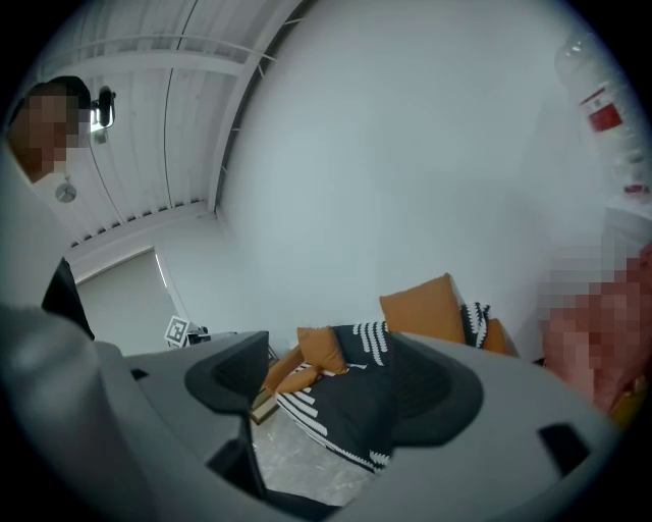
Question: What is the depth value of the sofa at column 358, row 393?
Answer: Roughly 73 cm

Question: How long would a straight line from the sofa at column 358, row 393 to the surface at column 246, row 194 be?
Answer: Roughly 185 cm

Question: Find out if the surface at column 420, row 200 is farther than 30 cm from the camera
Yes or no?
Answer: Yes

Question: Which has more distance from the camera: the surface at column 300, row 226 or the surface at column 246, row 194?
Answer: The surface at column 246, row 194

Question: From where the camera sits, does the surface at column 249, row 209 lie nearer than the surface at column 379, row 218? Yes or no?
Answer: No

Question: Give me the range from the camera to the surface at column 208, row 226.
Answer: Roughly 184 cm

